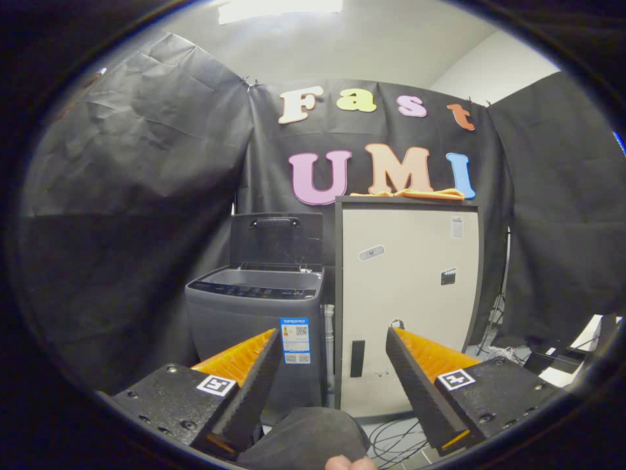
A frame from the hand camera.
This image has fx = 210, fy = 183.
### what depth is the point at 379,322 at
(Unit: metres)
Estimated at 0.426 metres.

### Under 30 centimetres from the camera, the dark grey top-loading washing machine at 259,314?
No

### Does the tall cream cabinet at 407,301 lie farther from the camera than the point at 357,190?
No

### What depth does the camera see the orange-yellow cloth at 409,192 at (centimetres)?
I'd estimate 41.1 centimetres.

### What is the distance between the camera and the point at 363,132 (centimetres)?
Looks like 93.4 centimetres.

